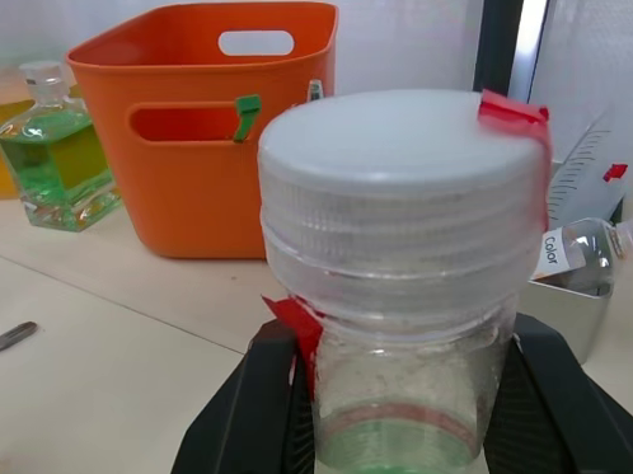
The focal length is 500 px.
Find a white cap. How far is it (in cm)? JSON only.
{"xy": [401, 210], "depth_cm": 5.5}
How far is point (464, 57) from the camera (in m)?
0.653
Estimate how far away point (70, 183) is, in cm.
42.3
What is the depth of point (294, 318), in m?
0.072
